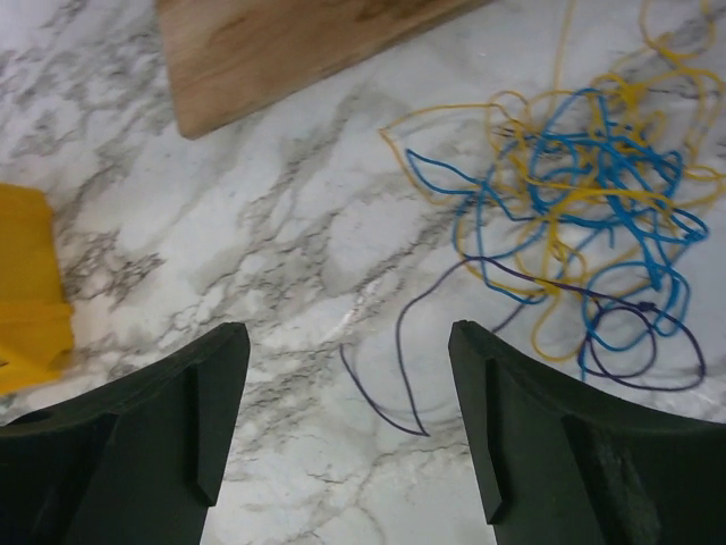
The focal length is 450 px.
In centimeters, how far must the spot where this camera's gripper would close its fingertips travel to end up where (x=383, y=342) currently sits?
13.1

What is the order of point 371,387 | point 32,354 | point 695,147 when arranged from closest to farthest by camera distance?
point 695,147 < point 371,387 < point 32,354

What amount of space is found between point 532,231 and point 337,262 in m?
0.120

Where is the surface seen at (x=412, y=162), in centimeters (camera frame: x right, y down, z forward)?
(2.8, -6.8, 27.2)

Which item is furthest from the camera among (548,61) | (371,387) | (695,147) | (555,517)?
(371,387)

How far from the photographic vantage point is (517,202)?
0.815 ft

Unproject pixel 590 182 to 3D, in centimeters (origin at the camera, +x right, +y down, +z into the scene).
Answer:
(11.9, -4.9, 23.5)

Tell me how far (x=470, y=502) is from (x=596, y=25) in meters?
0.272

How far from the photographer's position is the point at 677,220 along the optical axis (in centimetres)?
22.0

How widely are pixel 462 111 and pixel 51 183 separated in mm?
366

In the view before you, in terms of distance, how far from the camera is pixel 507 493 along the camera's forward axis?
9.8cm

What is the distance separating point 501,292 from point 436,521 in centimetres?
14.2

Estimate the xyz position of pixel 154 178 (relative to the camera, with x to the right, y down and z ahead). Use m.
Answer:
(-0.167, -0.076, 0.350)

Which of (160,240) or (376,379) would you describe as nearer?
(376,379)

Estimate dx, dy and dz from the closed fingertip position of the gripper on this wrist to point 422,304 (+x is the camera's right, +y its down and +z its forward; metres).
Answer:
(0.040, -0.002, 0.119)

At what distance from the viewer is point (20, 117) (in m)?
0.415

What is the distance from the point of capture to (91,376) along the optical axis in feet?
1.228

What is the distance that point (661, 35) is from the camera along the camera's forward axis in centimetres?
22.3

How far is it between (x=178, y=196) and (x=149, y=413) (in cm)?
29.0

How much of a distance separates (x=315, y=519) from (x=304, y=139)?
0.254 metres

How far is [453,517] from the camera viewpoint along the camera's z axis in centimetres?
26.0

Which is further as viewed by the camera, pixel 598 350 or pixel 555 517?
pixel 598 350

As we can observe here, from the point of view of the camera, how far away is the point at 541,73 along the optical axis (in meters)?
0.245

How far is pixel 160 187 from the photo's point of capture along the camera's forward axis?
348mm

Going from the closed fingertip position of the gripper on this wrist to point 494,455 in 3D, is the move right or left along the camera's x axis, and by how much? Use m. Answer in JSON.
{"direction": "right", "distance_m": 0.037}

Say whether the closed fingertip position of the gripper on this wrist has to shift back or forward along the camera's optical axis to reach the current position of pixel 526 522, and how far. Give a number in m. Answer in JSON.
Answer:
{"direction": "back", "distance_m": 0.063}
